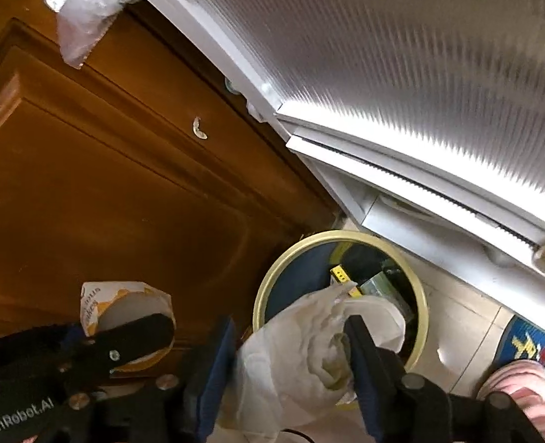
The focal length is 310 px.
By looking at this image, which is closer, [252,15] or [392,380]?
[392,380]

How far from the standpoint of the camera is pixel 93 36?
15.5cm

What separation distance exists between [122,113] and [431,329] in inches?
22.78

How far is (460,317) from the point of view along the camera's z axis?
47.1 centimetres

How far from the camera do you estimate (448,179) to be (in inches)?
6.69

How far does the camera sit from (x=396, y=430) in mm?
56

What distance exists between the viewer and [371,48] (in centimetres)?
12.7

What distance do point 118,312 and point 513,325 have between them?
1.903 ft

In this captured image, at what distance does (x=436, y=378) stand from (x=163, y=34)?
64.4cm

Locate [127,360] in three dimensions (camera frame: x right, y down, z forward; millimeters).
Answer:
(-68, 63, 121)

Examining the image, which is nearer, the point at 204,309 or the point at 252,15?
the point at 252,15

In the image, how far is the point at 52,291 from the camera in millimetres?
236

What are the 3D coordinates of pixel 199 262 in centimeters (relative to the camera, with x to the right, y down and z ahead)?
(-9.2, 5.0, 37.6)

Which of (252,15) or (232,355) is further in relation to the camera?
(252,15)

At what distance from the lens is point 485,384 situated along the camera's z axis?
1.194 ft

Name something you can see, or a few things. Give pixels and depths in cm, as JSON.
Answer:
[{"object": "crumpled paper", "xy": [317, 359], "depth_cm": 8.9}]

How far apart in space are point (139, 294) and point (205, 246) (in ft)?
0.717

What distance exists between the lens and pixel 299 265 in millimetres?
455
